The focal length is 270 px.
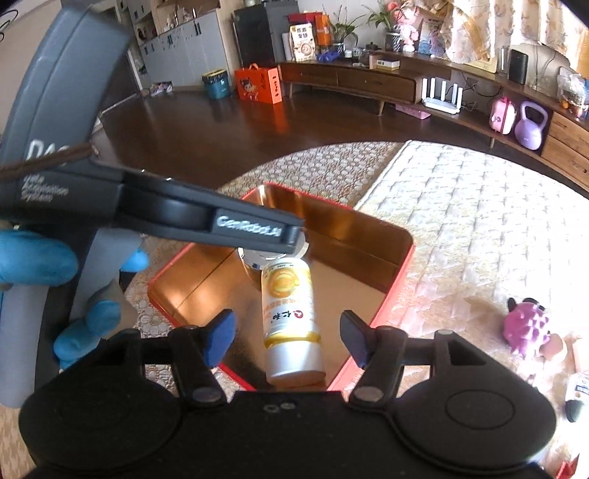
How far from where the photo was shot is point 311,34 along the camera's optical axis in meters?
1.656

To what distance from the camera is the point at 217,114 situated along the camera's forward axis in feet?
6.944

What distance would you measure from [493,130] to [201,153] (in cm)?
182.0

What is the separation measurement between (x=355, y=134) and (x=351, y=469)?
5.572 feet

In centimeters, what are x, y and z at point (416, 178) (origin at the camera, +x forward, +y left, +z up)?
(37.7, -19.4, 11.2)

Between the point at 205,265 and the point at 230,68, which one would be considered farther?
the point at 230,68

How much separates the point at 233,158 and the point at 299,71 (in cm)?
99.0

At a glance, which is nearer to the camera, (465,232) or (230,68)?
(465,232)

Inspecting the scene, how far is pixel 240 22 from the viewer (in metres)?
1.754

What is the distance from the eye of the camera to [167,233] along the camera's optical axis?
9.2 centimetres

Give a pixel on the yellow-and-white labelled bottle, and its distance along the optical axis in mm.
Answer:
(291,324), 197 mm

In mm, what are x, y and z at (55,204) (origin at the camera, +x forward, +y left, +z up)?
(62, 74, 15)

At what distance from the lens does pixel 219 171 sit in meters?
1.440

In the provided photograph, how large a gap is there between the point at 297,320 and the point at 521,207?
390 millimetres

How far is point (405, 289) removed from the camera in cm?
26.0

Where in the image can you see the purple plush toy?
(525, 326)

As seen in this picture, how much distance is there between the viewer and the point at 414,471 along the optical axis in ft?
0.108

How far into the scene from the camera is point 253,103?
2135mm

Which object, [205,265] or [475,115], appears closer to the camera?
[205,265]
